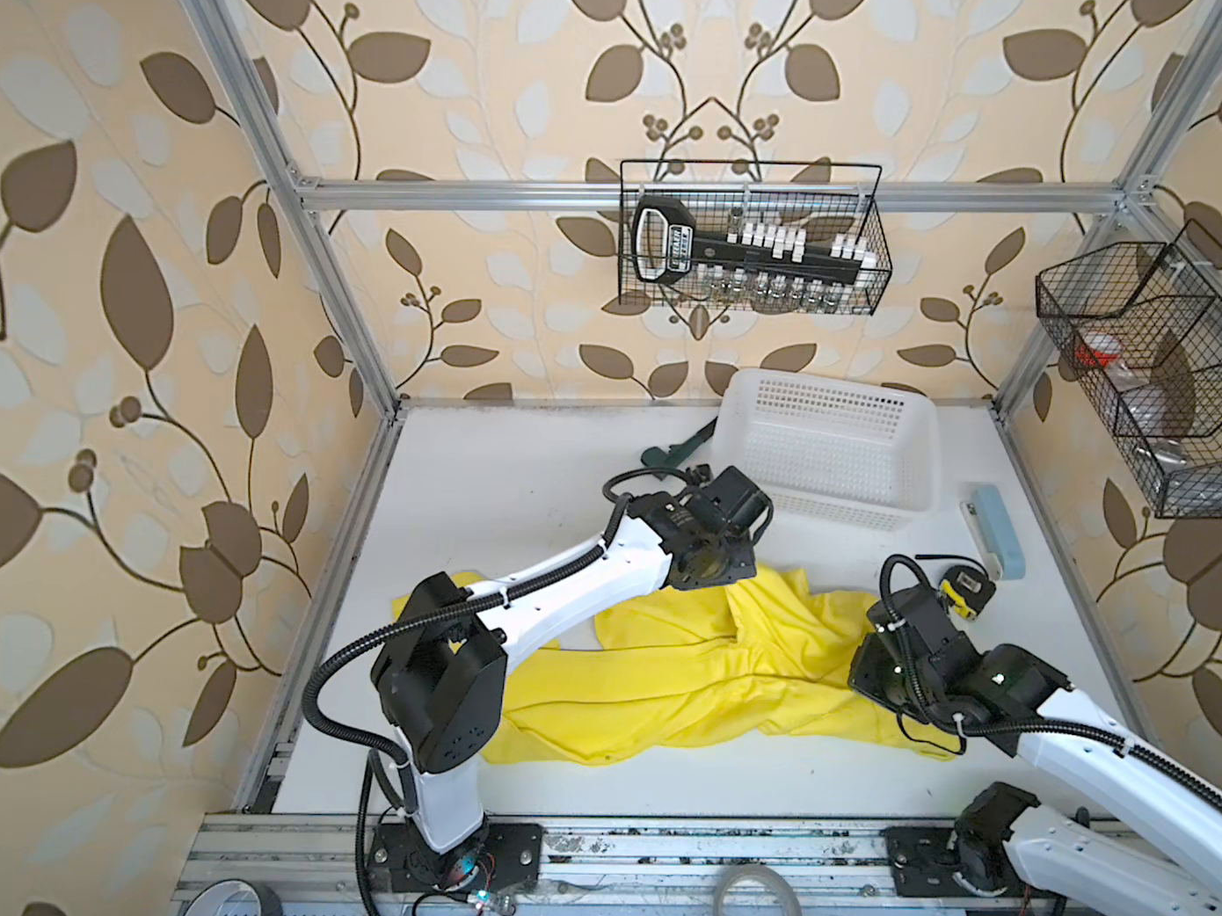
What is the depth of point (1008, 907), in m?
0.74
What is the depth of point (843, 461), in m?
1.14
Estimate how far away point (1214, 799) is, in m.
0.46
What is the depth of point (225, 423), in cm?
82.4
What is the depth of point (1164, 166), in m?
0.88
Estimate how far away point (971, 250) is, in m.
1.02
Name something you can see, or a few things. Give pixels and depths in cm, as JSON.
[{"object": "red item in basket", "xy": [1094, 351], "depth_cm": 82.6}, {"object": "clear tape roll", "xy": [791, 904], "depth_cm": 69.4}, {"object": "aluminium base rail", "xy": [315, 880], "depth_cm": 75.0}, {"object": "black tool in basket", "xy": [667, 241], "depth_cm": 86.2}]
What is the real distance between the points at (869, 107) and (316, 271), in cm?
84.5
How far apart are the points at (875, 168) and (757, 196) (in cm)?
16.2
